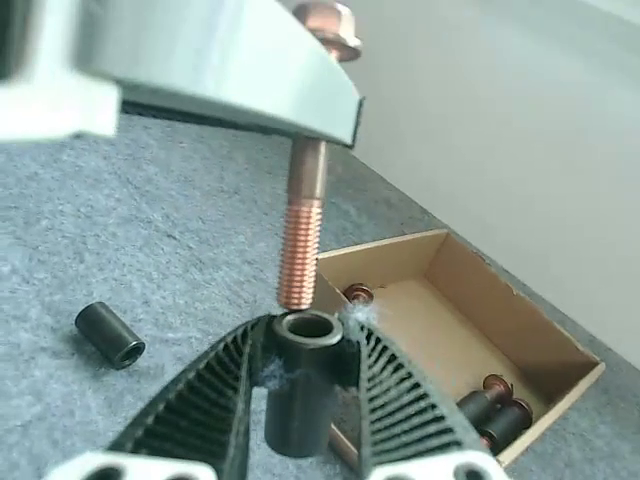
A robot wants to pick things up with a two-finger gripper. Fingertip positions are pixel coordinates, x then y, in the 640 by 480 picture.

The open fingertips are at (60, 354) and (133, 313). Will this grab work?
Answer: Yes

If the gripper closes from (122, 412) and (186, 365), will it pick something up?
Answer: No

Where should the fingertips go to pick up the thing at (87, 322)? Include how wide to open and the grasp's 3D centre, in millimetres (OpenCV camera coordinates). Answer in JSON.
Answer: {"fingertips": [[71, 360], [140, 323]], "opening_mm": 40, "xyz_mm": [-117, 52, 236]}

